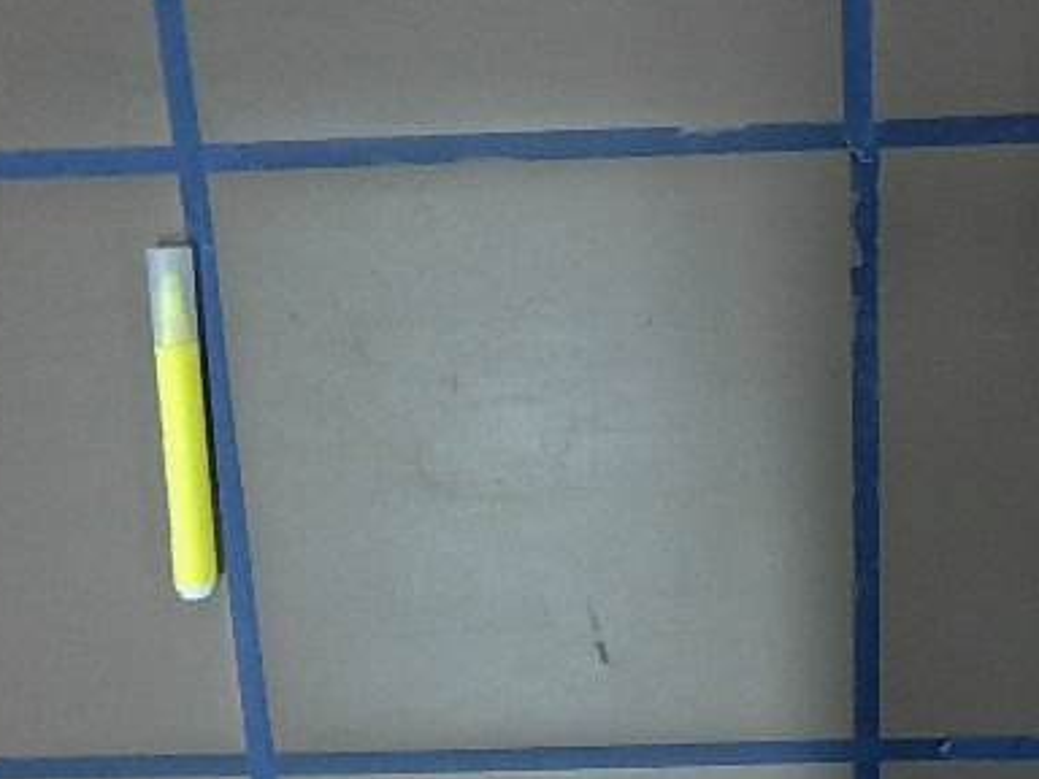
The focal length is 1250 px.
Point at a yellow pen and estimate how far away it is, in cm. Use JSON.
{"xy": [169, 263], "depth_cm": 45.3}
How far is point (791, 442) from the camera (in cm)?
47.1
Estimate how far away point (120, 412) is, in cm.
47.3
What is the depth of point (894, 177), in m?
0.449
